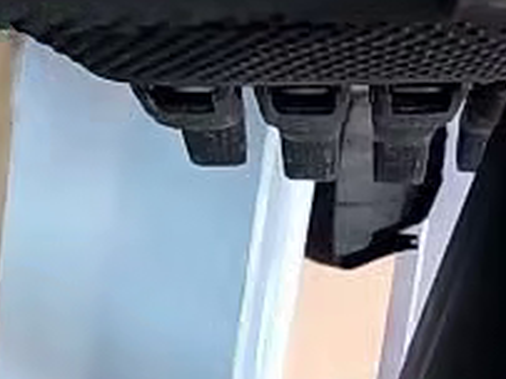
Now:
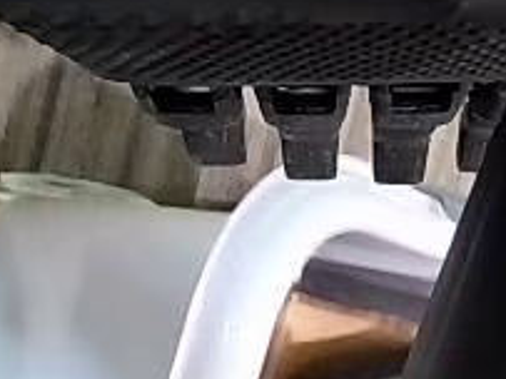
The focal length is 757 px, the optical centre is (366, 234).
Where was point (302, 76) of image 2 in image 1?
on the gripper
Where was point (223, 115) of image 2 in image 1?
on the gripper
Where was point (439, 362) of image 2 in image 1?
on the gripper
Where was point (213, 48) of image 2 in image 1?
on the gripper
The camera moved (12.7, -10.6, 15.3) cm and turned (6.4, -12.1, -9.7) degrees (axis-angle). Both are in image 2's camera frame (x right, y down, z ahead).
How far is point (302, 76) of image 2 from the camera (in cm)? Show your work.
In image 1: it moves with the camera, so can't triangulate
Estimated depth ~ 10.0 cm
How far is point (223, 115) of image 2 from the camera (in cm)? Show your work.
In image 1: it moves with the camera, so can't triangulate
Estimated depth ~ 13.6 cm
